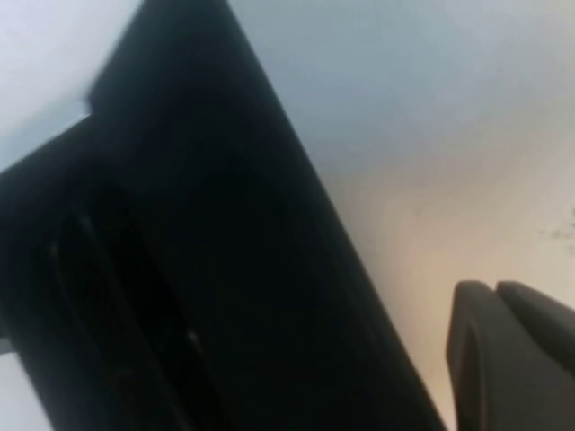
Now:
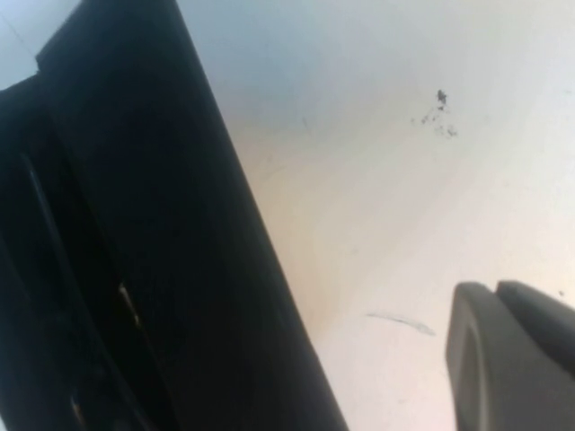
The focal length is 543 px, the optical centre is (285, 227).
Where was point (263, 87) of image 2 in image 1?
[372, 153]
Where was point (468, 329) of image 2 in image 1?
on the gripper
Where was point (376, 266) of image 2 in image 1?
hidden
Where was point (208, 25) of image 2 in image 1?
[327, 79]
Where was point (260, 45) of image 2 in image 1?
[378, 109]
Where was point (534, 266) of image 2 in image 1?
out of view
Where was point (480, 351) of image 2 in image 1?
on the gripper
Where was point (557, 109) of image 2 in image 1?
out of view
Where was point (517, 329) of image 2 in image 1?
on the gripper
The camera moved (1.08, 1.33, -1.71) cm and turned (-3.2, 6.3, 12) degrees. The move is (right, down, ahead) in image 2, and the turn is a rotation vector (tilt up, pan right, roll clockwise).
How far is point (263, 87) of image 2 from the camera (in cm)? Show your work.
In image 1: (372, 153)
Lens distortion: small
Without the rotation = (372, 153) rotated by (3.2, -6.3, -12) degrees = (292, 113)
Shift in x = 292 − 263 = 29 px
Pixels from centre = 292 − 285 = 7 px
Depth = (focal length × move right − pixels from centre × move ahead) ÷ shift = (543 × 1.08 − 7 × (-1.71)) ÷ 29 = (586.44 − (-11.97)) ÷ 29 = 598.41 ÷ 29 = 20.6 cm
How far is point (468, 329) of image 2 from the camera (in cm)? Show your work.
In image 1: it moves with the camera, so can't triangulate
Estimated depth ≈ 10.6 cm
